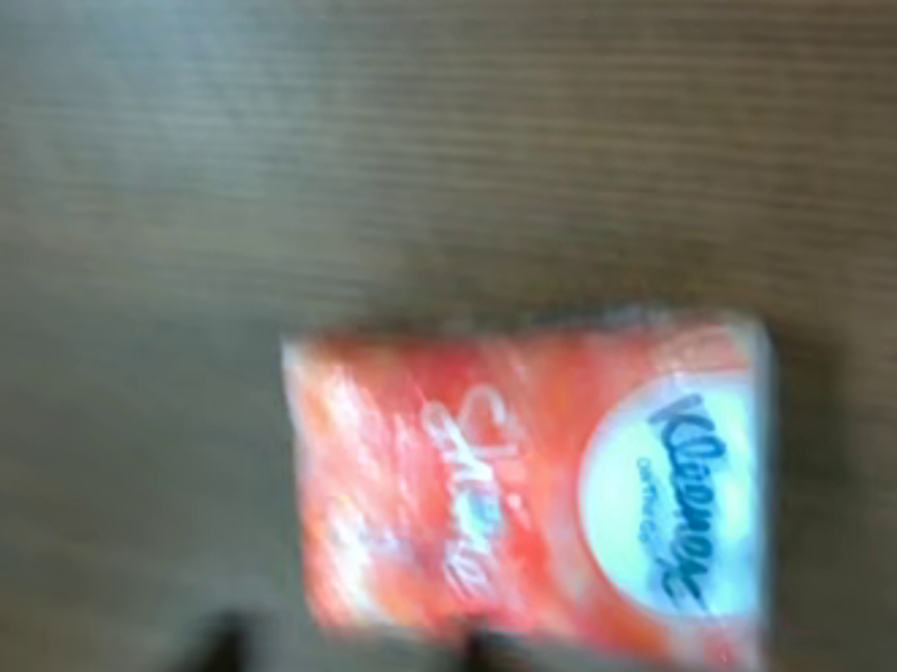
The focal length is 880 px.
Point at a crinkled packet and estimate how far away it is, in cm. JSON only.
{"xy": [535, 459], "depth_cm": 13.4}
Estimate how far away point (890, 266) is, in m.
0.138
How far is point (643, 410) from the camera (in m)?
0.128
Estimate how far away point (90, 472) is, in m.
0.205
